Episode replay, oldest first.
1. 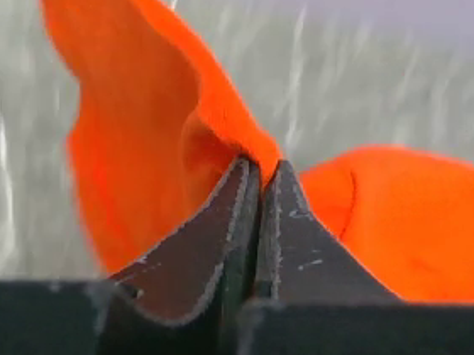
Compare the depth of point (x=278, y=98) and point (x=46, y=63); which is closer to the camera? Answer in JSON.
{"answer": "point (x=46, y=63)"}

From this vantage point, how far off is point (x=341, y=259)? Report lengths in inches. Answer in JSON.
{"answer_in": 3.5}

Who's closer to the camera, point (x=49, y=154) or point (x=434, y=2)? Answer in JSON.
{"answer": "point (x=49, y=154)"}

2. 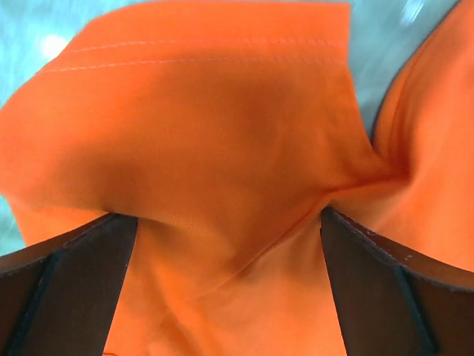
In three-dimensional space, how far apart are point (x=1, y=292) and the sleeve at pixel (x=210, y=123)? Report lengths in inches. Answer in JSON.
{"answer_in": 3.5}

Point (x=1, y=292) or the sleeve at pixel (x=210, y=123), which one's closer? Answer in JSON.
{"answer": "point (x=1, y=292)"}

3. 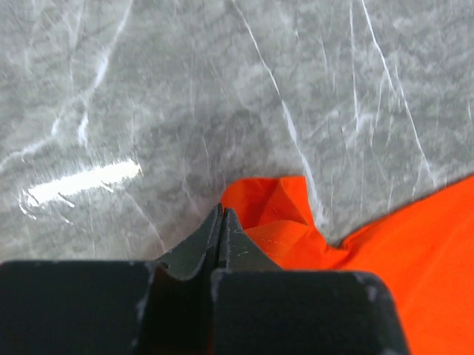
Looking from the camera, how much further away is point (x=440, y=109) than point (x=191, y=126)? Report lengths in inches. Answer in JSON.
{"answer_in": 2.1}

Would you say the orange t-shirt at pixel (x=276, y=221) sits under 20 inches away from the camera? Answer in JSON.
{"answer": true}

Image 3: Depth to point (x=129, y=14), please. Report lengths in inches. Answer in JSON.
{"answer_in": 7.3}

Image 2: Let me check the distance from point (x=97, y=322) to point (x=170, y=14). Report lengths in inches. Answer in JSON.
{"answer_in": 4.4}

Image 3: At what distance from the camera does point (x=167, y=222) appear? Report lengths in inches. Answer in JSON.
{"answer_in": 7.9}

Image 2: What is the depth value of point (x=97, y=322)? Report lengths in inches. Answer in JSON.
{"answer_in": 4.4}

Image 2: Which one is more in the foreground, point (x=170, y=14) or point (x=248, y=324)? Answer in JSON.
{"answer": "point (x=170, y=14)"}

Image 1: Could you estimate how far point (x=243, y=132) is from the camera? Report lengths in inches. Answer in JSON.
{"answer_in": 6.0}

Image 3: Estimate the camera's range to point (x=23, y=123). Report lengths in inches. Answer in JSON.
{"answer_in": 6.9}

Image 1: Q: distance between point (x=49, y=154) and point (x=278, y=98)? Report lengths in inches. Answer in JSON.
{"answer_in": 9.5}

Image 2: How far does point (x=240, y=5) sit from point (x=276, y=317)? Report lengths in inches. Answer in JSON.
{"answer_in": 6.0}

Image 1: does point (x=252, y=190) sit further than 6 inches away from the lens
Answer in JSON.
{"answer": false}

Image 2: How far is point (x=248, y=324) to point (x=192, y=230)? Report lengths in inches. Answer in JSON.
{"answer_in": 2.7}

